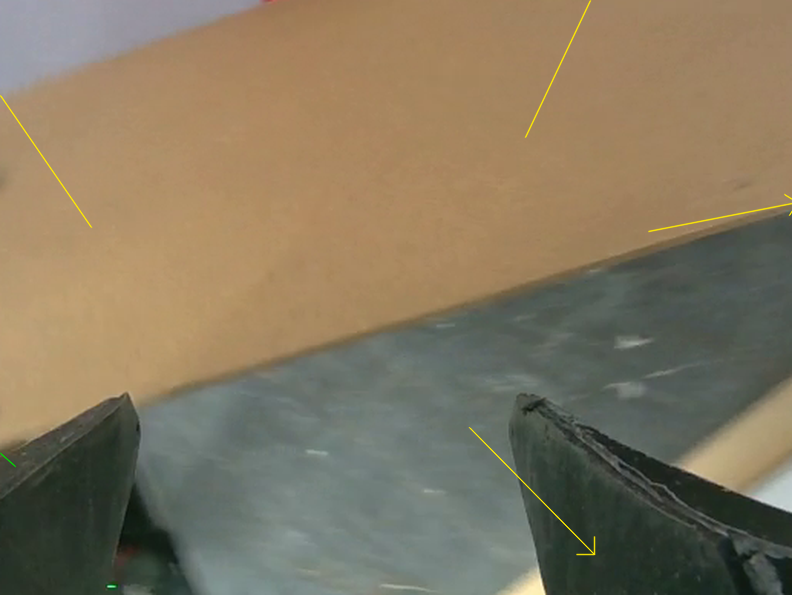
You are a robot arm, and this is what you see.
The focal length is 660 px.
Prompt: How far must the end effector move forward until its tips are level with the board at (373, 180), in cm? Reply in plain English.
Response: 9.0cm ahead.

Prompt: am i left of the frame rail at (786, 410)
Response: Yes.

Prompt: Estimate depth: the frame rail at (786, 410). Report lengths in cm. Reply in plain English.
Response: Its depth is about 28.0cm.

